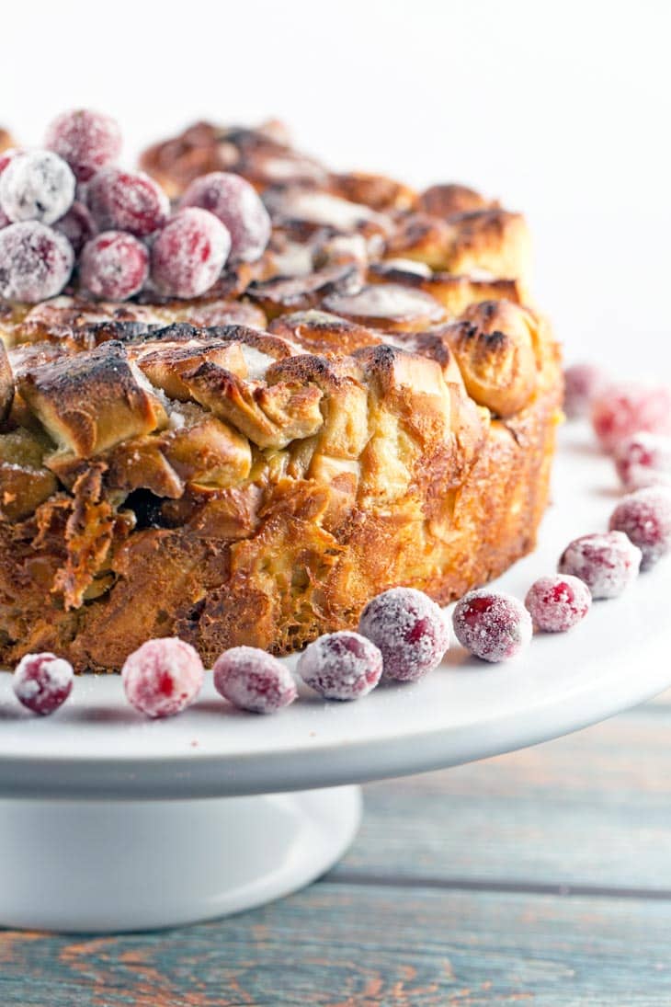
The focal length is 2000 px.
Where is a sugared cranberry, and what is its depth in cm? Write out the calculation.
Location: (405, 633)
Edges: (384, 591), (426, 673)
Apparent span = √((426 - 384)² + (673 - 591)²) = 92 px
True span ≈ 1.7 cm
Distance = focal length · true span / apparent span = 2000 · 1.7 / 92 = 37.0 cm
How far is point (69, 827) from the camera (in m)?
0.433
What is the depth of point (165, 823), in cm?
43.4
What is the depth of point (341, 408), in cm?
38.4
